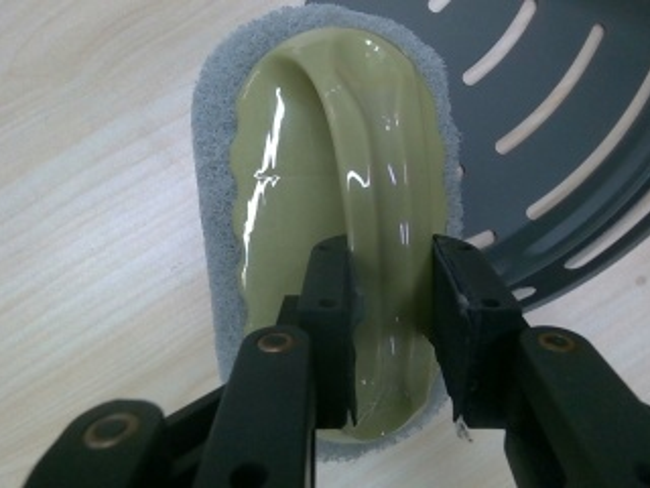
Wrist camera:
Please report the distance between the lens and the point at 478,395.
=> The point at 478,395 sits about 7.9 cm away.
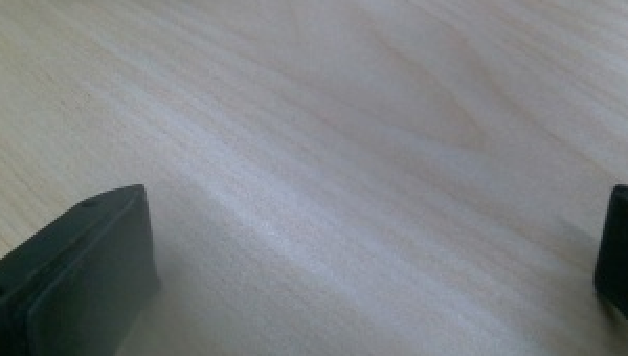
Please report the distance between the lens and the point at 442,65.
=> The point at 442,65 sits about 15.6 cm away.
